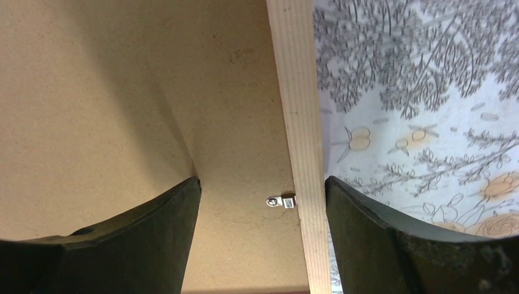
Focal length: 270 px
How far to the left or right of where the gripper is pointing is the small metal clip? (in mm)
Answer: 15 millimeters right
